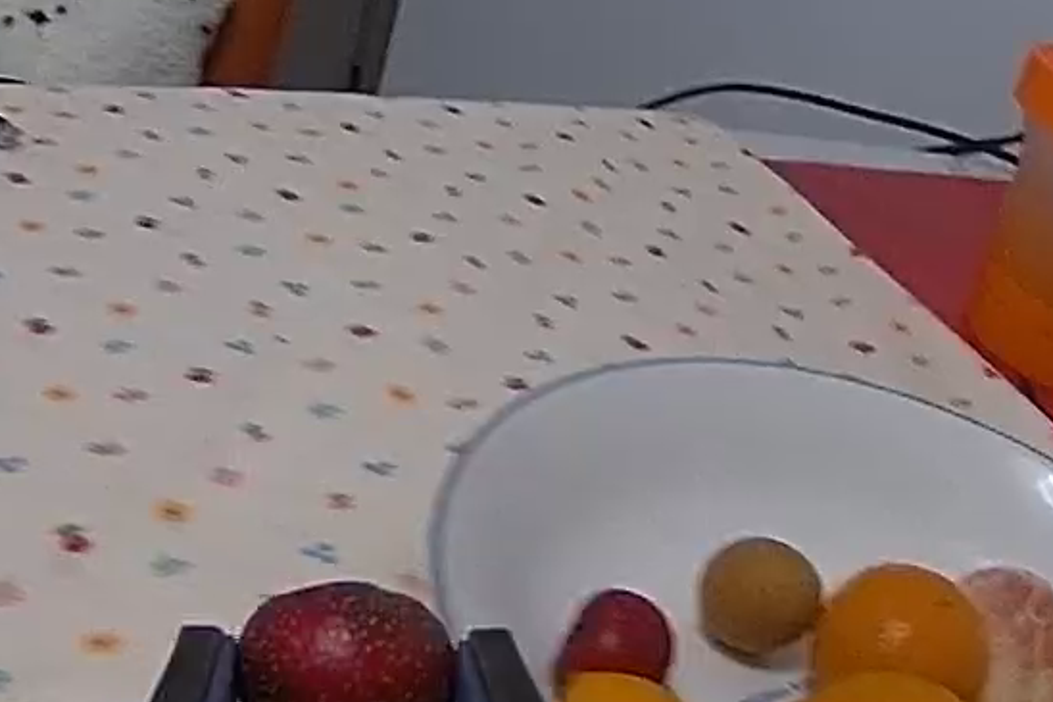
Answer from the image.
If the brown round fruit at pixel (761, 595) were knocked directly away from the small dark red fruit at pixel (346, 677), would it slide toward the right or left edge of the picture? right
Would the camera flash's light be weaker by the time it reached the small dark red fruit at pixel (346, 677) than at the brown round fruit at pixel (761, 595)? no
Starting at the brown round fruit at pixel (761, 595) and applying the offset to the small dark red fruit at pixel (346, 677) twice, on which side of the small dark red fruit at pixel (346, 677) do you land, left or right? left
Trimming one side off the image so that the part of the white plate at pixel (773, 439) is cut out, which side goes, the left or right? right
